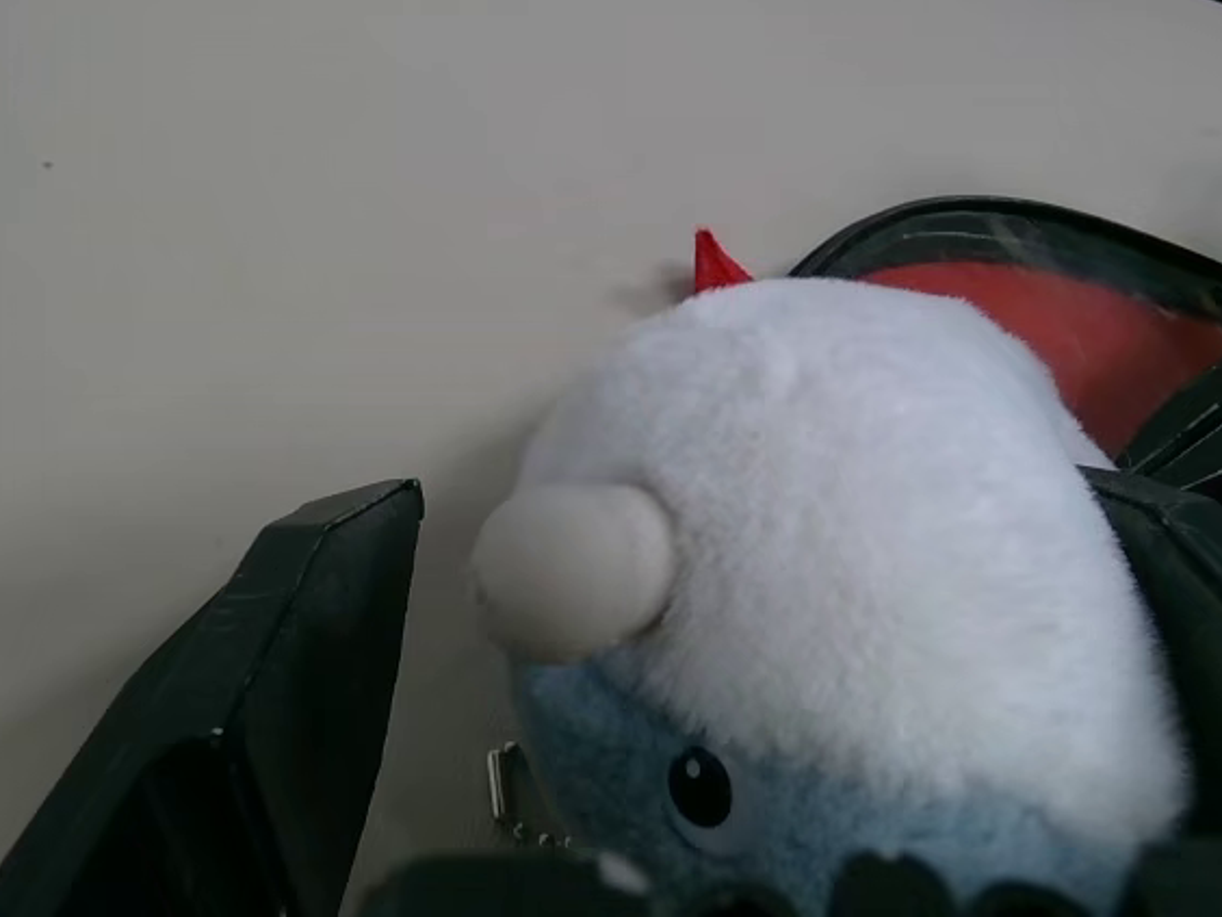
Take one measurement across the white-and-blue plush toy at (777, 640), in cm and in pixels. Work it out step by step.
Actual size: about 5.7 cm
Edge pixels: (518, 714), (1118, 543)
Size in pixels = sqrt((1118 - 518)^2 + (714 - 543)^2) = 624 px
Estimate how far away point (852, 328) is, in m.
0.082
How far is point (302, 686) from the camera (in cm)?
6.9
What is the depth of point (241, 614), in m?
0.067
